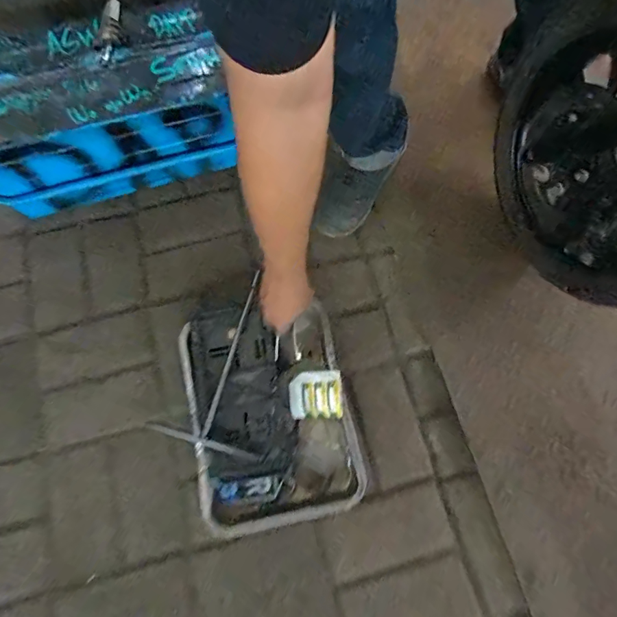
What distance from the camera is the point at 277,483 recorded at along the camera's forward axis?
25.34 inches

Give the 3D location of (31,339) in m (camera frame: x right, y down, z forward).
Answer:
(-0.513, 0.058, 0.744)

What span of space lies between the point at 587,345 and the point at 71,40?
3.504 feet

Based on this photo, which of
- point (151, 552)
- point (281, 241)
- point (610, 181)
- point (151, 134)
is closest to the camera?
point (281, 241)

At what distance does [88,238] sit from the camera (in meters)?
0.807

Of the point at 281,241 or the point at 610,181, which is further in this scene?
the point at 610,181

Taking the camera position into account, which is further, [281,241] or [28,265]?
[28,265]

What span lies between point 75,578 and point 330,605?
1.308ft

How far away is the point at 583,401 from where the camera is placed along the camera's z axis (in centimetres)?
72.1

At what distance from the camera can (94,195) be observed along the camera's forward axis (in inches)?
31.51

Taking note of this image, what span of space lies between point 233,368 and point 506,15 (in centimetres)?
112.1

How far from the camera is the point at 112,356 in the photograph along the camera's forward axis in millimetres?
727

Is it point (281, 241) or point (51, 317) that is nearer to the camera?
point (281, 241)

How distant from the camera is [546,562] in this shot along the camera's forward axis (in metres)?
0.616

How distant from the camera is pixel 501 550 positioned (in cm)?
62.3

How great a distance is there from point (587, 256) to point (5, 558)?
978mm

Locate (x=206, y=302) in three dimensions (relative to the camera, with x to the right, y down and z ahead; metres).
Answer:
(-0.189, -0.011, 0.745)

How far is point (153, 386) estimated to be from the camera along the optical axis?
70.8 cm

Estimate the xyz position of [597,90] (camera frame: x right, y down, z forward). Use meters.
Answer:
(0.410, -0.310, 0.569)

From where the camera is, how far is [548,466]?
67.7 centimetres

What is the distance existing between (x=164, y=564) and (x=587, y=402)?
76.7 centimetres

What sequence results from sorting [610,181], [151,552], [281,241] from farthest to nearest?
[151,552]
[610,181]
[281,241]

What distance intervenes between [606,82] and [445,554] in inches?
29.05
